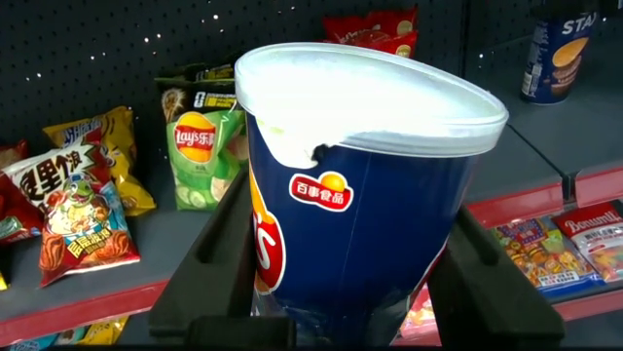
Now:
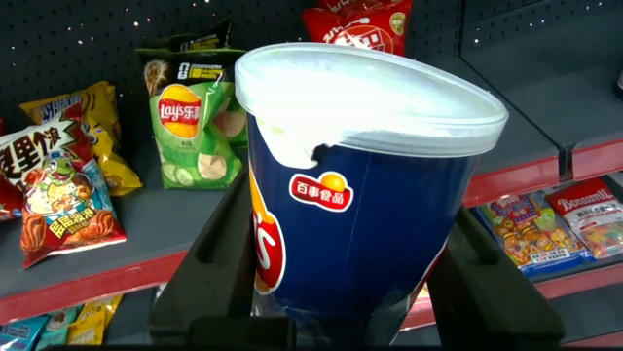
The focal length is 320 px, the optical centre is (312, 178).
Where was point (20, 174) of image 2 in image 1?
[43, 195]
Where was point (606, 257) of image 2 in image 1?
[616, 281]
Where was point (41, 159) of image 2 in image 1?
[62, 181]
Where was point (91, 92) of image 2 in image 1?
[110, 116]
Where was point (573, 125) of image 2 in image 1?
[575, 152]
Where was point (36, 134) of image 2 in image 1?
[58, 157]
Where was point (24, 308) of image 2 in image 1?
[37, 327]
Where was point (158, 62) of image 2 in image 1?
[175, 91]
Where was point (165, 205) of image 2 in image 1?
[178, 226]
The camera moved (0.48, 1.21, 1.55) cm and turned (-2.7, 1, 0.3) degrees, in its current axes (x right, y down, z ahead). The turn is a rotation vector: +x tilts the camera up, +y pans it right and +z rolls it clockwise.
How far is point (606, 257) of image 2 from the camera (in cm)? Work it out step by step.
Same point in image 1: (616, 281)
Lens distortion: small
Corrected for the turn = (616, 281) rotated by (2.7, -1, -0.3) degrees = (602, 262)
Disparity in y = 262 - 257 = 5 px, too small to triangulate
Depth ~ 66.7 cm
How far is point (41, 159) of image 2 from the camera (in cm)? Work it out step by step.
Same point in image 1: (62, 181)
Lens distortion: small
Corrected for the turn = (62, 181) rotated by (2.7, -1, -0.3) degrees = (53, 167)
Disparity in x = 53 - 41 = 12 px
Pixels from centre = 53 - 312 = -259 px
Depth = (focal length * move right - pixels from centre * move ahead) / disparity = (320 * 0.48 - (-259) * 1.55) / 12 = (153.6 - (-401.45)) / 12 = 555.05 / 12 = 46.3 cm
